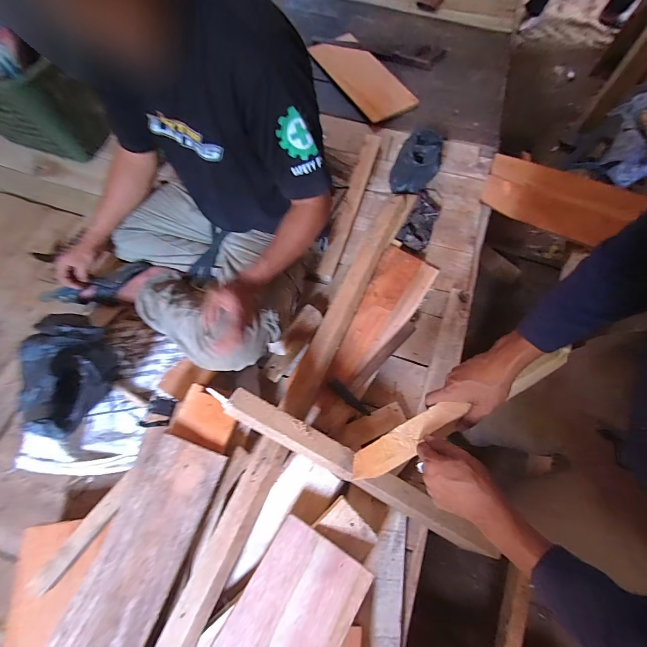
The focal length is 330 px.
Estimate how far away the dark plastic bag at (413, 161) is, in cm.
100.3
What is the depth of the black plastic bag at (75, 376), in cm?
73.7
